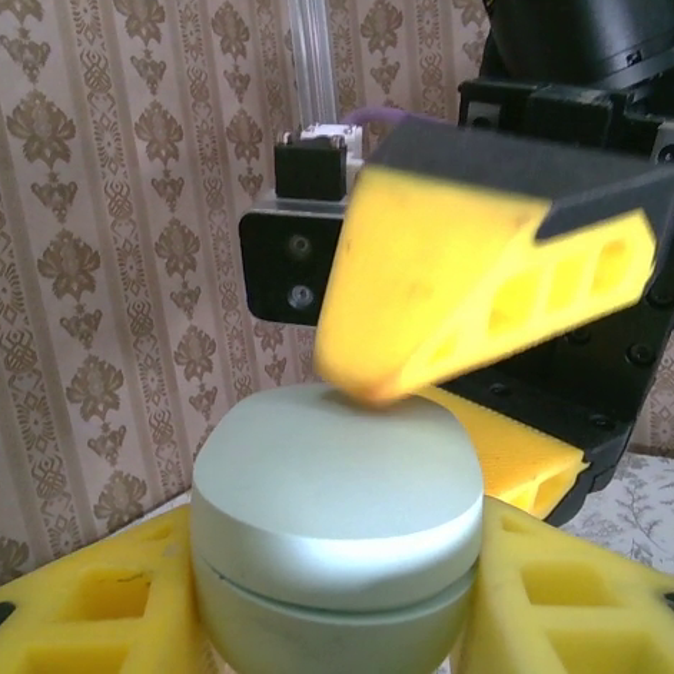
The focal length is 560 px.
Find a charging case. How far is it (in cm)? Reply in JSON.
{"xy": [337, 510], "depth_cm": 6.1}
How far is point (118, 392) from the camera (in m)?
0.630
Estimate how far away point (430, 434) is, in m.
0.078
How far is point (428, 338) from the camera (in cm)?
7.9
